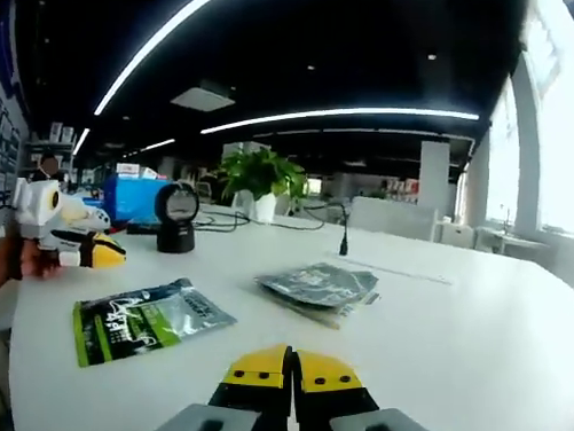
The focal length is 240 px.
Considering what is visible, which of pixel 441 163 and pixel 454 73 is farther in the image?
pixel 441 163

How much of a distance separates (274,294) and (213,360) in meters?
0.151

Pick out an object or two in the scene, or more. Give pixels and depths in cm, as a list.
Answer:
- silvery packet (319,287): 31.5 cm
- potted plant (262,185): 95.3 cm
- green packet (144,319): 18.7 cm
- blue box (132,197): 65.9 cm

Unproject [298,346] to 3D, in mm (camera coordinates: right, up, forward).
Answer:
(9, -113, 188)

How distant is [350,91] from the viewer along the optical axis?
3.405 meters

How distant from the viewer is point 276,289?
0.300 metres

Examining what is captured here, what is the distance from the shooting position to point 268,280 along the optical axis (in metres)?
0.324

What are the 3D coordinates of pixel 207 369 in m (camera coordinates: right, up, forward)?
(-0.059, -0.110, 0.143)

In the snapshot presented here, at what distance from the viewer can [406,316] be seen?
0.815 feet

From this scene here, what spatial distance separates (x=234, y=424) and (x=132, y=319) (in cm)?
19.5

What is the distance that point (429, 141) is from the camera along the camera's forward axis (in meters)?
4.704

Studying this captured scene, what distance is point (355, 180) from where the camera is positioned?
17.423ft

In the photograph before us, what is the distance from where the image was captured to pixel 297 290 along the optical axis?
0.298m

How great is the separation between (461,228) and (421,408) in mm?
3058

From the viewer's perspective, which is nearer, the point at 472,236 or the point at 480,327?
the point at 480,327

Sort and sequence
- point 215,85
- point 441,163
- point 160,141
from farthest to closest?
1. point 160,141
2. point 441,163
3. point 215,85

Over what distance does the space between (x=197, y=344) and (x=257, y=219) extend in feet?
2.790

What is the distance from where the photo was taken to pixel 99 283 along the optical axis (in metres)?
0.242
